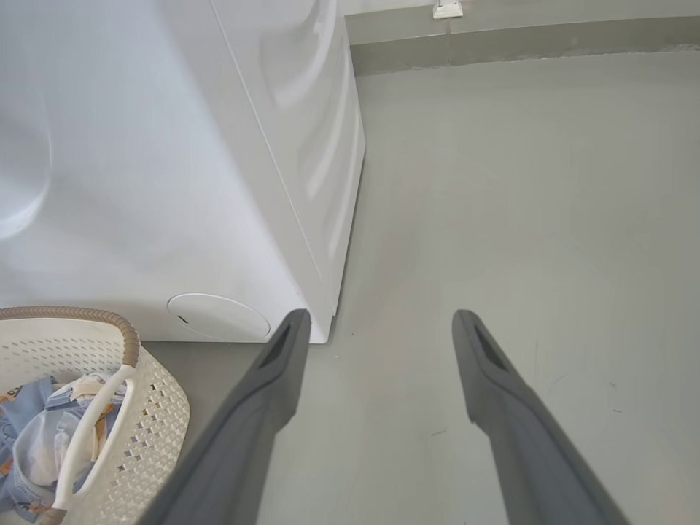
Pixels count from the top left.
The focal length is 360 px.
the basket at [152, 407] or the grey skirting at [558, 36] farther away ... The grey skirting.
